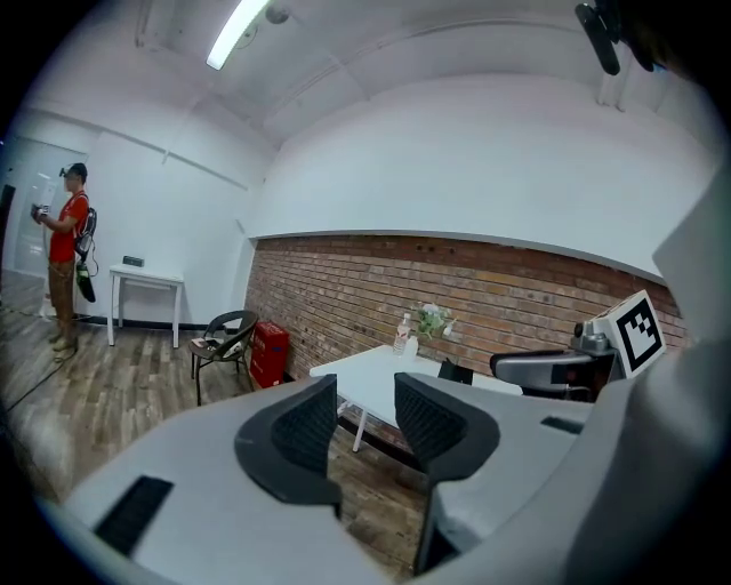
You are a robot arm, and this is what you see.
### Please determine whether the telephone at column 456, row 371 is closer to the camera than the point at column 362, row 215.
yes

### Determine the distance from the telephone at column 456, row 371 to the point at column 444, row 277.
549 millimetres

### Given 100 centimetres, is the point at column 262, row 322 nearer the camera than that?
no

